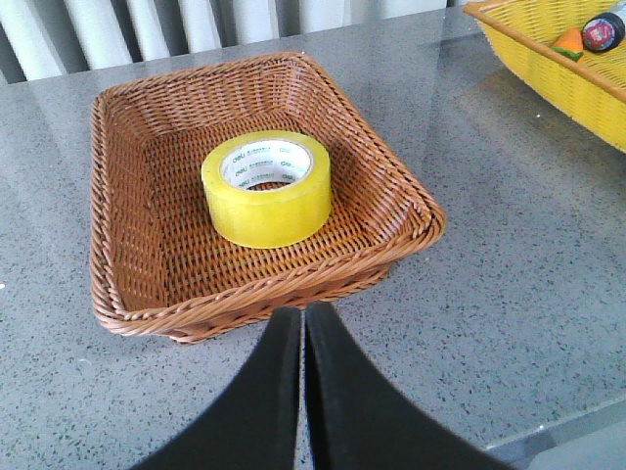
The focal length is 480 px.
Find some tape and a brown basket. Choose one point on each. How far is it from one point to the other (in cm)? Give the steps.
Tape: pixel (277, 217), depth ≈ 37.4 cm
Brown basket: pixel (168, 278), depth ≈ 37.9 cm
Difference across the image ≈ 9.8 cm
Depth difference = 37.9 − 37.4 = 0.5 cm
Total distance = √(difference across the image² + depth difference²) = √(9.8² + 0.5²) = 9.8 cm
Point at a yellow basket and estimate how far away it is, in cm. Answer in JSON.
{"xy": [588, 90], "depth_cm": 48.3}
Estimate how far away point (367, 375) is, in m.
0.080
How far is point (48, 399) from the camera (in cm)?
32.0
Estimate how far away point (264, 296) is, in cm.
29.2
